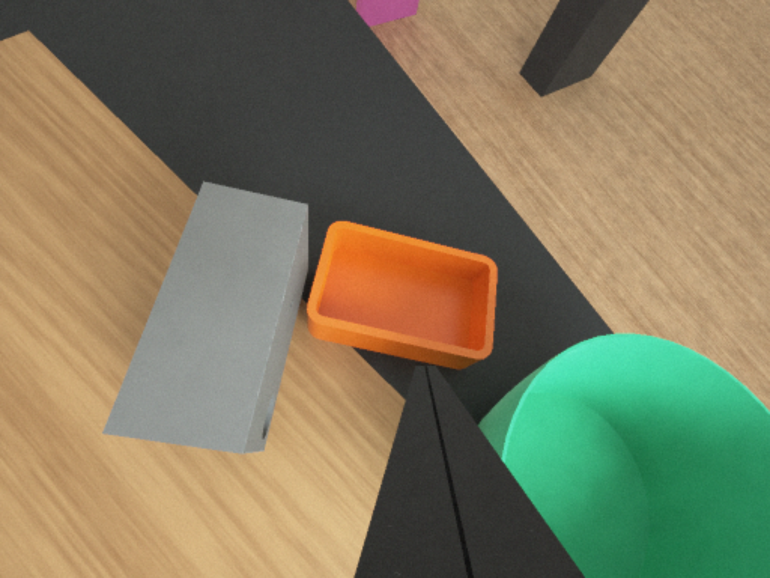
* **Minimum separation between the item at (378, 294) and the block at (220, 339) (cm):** 0.9
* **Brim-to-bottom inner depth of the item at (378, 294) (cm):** 3.1
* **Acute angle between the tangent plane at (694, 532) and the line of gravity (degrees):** 13
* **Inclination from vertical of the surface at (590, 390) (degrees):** 13
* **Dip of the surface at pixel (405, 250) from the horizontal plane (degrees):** 89
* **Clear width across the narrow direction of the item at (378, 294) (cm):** 6.6
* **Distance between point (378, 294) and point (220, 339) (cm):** 13.2
